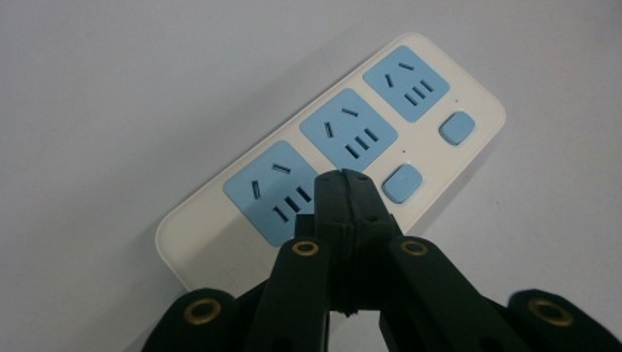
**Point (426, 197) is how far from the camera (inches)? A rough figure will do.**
about 5 inches

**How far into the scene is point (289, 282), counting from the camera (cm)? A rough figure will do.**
about 6 centimetres

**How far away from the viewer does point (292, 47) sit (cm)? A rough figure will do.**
about 19 centimetres

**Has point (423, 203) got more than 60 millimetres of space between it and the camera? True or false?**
true

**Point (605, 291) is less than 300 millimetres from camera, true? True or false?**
true

